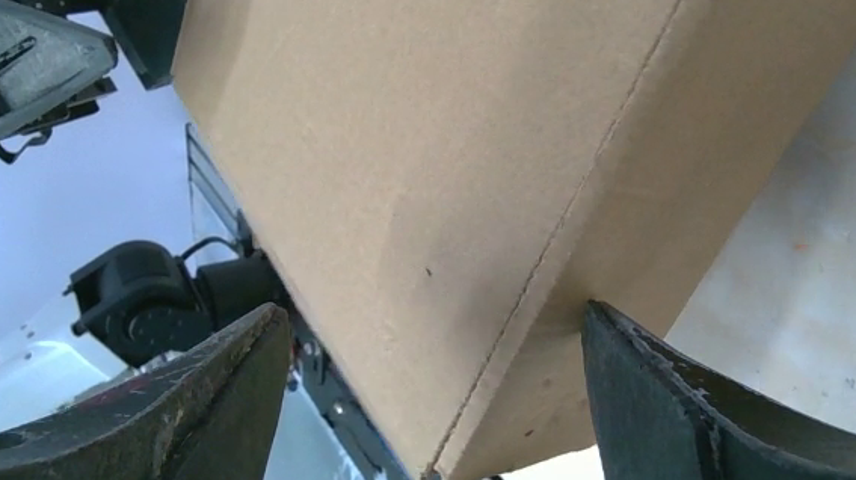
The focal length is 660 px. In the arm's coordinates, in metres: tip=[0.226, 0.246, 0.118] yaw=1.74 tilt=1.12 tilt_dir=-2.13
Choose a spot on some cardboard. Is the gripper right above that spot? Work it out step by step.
Cardboard: pixel (511, 55)
Where the gripper would land: (454, 309)
Offset right in the picture ≈ 0.004 m
Offset up in the picture ≈ 0.057 m
Picture right, in the arm's axes = (cos(yaw), sin(yaw)) = (cos(1.74), sin(1.74)) = (-0.168, 0.986)
Picture up, in the arm's axes = (-sin(yaw), cos(yaw)) = (-0.986, -0.168)
Move = offset right × picture right + offset up × picture up = 0.004 × (-0.168, 0.986) + 0.057 × (-0.986, -0.168) = (-0.057, -0.006) m
New position = tip + move = (0.226, 0.246) + (-0.057, -0.006) = (0.169, 0.240) m
Distance to move = √((-0.057)² + (-0.006)²) = 0.057 m
Lined up (within 0.02 m)? 0.057 ≥ 0.02, so no
